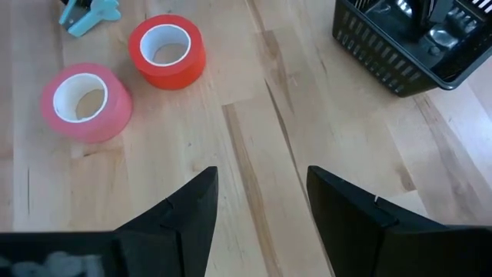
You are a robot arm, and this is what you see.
Are my fingertips within 10 cm of the red tape roll at pixel (166, 29)?
Answer: nope
How far left or right should I steer the arm to line up with the pink tape roll at pixel (82, 78)?
Answer: 14.3 cm to the left
I'm the arm. In my wrist camera, how far is the pink tape roll at pixel (82, 78) above or below where I'm pointing?
Answer: 3.0 cm up
